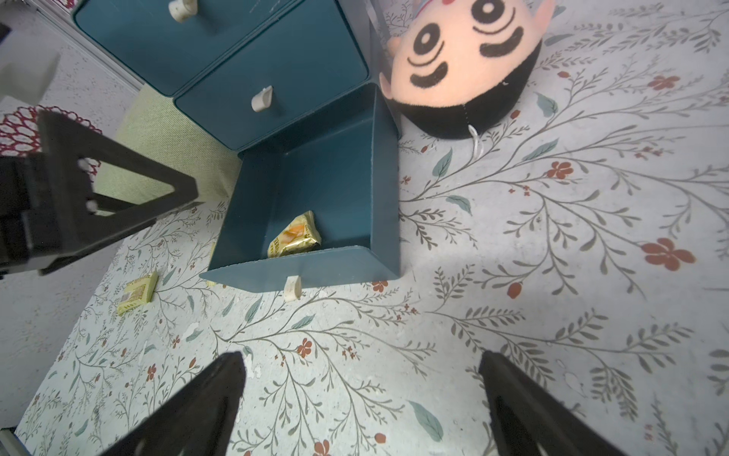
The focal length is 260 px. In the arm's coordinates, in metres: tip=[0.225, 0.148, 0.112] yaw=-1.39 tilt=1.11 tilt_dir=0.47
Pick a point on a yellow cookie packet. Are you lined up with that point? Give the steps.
Yellow cookie packet: at (297, 239)
Spot straight below the gripper: (440, 383)
Offset right in the picture ≈ -0.118 m
Offset up in the picture ≈ 0.119 m
Picture right, in the arm's axes = (cos(yaw), sin(yaw)) = (cos(-1.39), sin(-1.39)) = (0.180, -0.984)
Picture up, in the arm's axes = (-sin(yaw), cos(yaw)) = (0.984, 0.180)
Move = offset right × picture right + offset up × picture up = -0.118 × (0.180, -0.984) + 0.119 × (0.984, 0.180) = (0.096, 0.138) m
Target = tip + move = (0.225, 0.148) + (0.096, 0.138) = (0.321, 0.286) m
Distance to move = √(0.096² + 0.138²) = 0.168 m
Lined up (within 0.02 m)? 0.168 ≥ 0.02, so no
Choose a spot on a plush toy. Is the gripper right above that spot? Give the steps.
Plush toy: at (467, 49)
Spot straight below the gripper: (440, 383)
Offset right in the picture ≈ 0.072 m
Offset up in the picture ≈ 0.189 m
Picture right, in the arm's axes = (cos(yaw), sin(yaw)) = (cos(-1.39), sin(-1.39)) = (0.180, -0.984)
Picture up, in the arm's axes = (-sin(yaw), cos(yaw)) = (0.984, 0.180)
Move = offset right × picture right + offset up × picture up = 0.072 × (0.180, -0.984) + 0.189 × (0.984, 0.180) = (0.199, -0.037) m
Target = tip + move = (0.225, 0.148) + (0.199, -0.037) = (0.424, 0.111) m
Distance to move = √(0.199² + (-0.037)²) = 0.202 m
Lined up (within 0.02 m)? 0.202 ≥ 0.02, so no
